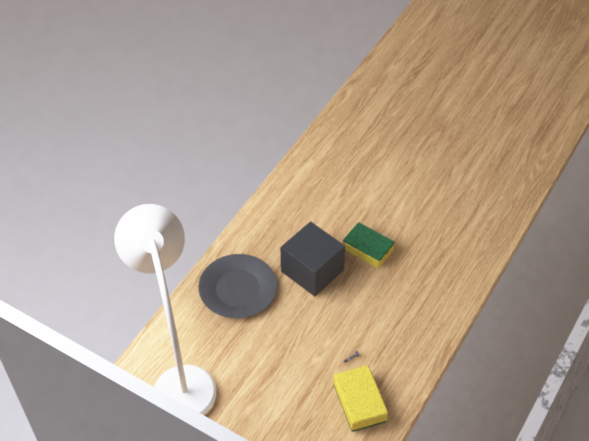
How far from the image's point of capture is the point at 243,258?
80.63 inches

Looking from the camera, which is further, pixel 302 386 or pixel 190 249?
pixel 190 249

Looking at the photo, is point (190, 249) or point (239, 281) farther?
point (190, 249)

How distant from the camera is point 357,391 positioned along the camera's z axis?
1832 mm

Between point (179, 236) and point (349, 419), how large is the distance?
0.454 m

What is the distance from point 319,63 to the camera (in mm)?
3675

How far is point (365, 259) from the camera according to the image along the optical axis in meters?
2.052

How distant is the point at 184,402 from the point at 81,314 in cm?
124.3

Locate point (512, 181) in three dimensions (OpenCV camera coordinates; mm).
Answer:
(473, -84, 2190)

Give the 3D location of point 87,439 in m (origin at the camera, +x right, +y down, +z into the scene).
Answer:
(-0.333, 0.354, 1.621)

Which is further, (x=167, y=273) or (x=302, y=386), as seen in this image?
(x=167, y=273)

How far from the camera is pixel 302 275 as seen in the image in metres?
1.984

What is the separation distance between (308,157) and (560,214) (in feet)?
4.267

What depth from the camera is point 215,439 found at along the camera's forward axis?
1.307 meters

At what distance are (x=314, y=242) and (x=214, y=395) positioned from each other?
362mm

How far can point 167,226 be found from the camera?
71.56 inches

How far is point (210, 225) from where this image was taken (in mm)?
3211

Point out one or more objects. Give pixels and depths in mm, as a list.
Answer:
- plate (237,286): 2016 mm
